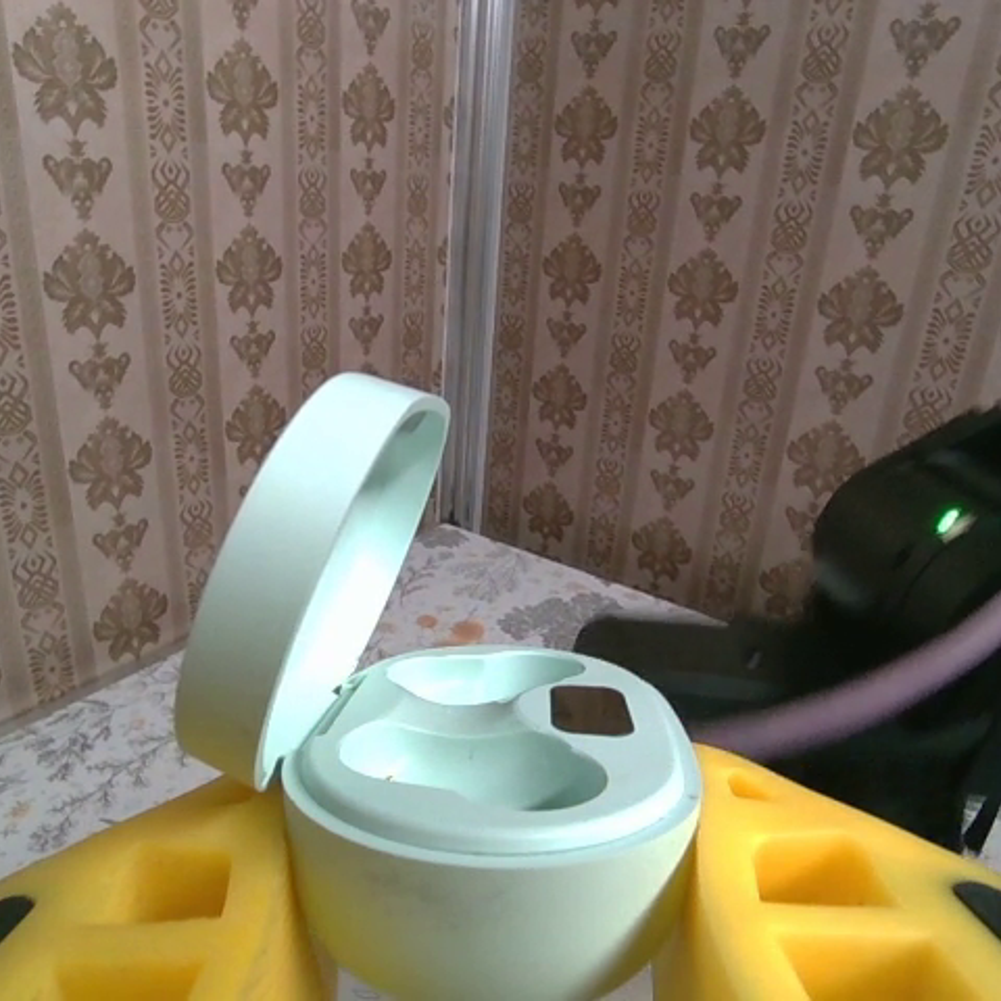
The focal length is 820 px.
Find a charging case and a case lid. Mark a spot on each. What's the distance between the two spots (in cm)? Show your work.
Charging case: pixel (493, 845), depth: about 6.0 cm
Case lid: pixel (326, 526), depth: about 6.1 cm
Offset across the image: about 2.7 cm
Depth offset = 6.1 - 6.0 = 0.1 cm
Distance = sqrt(offset across the image^2 + depth offset^2) = sqrt(2.7^2 + 0.1^2) = 2.7 cm
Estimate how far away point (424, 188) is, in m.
0.823
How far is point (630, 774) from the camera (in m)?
0.070
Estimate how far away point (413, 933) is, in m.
0.062
